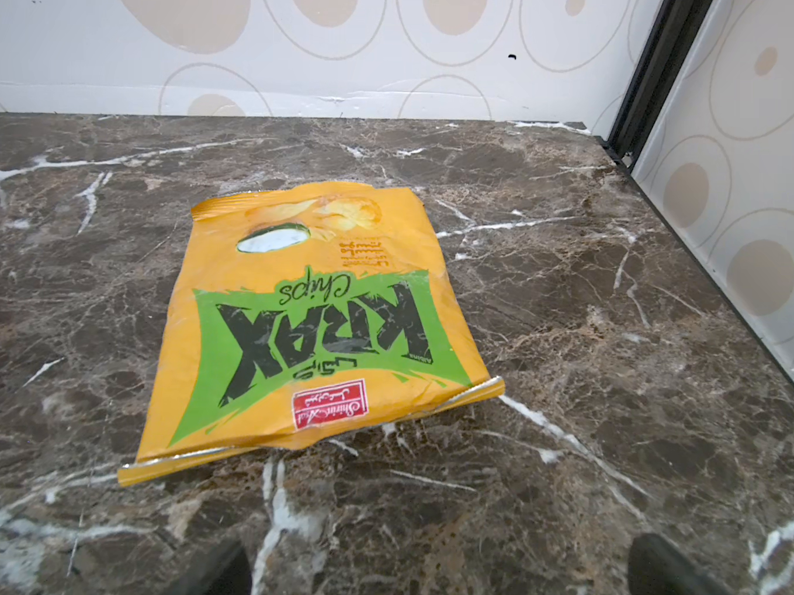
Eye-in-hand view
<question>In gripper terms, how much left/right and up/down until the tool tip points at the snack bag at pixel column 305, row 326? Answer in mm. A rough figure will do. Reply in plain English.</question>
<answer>I'd say 69 millimeters to the left and 3 millimeters up.</answer>
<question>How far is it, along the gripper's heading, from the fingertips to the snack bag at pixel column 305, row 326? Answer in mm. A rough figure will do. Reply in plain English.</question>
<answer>Around 116 millimeters forward.</answer>
